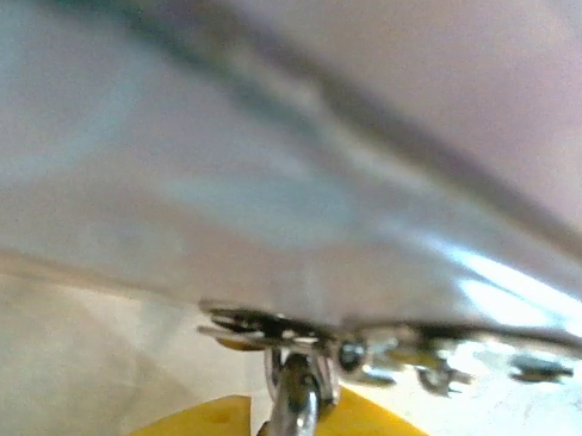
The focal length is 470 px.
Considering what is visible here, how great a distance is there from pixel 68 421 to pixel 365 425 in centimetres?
5.3

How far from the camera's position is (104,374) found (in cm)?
8.7

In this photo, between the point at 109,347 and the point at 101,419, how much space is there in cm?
1.4

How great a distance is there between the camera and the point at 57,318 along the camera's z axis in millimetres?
83

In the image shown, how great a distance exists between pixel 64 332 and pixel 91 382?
1.1cm

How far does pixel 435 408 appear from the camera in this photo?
15.1 cm

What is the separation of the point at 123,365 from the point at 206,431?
1.12 inches

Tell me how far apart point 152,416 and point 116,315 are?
2.2 centimetres

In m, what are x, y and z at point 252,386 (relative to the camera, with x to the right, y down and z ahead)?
(-0.009, 0.039, 0.107)

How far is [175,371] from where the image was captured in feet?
0.316

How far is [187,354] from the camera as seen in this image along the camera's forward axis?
0.323 feet

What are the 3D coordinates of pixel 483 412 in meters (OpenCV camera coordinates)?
(0.068, 0.069, 0.168)

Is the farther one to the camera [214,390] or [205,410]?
[214,390]

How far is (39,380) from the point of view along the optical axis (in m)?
0.079

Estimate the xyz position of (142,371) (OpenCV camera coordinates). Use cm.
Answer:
(-3.0, 3.1, 9.2)

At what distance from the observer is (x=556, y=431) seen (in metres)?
0.200

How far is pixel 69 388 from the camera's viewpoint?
0.270 feet

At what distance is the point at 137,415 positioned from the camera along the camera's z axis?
0.090 metres

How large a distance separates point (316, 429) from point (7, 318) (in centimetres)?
5.6

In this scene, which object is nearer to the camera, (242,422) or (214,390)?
(242,422)
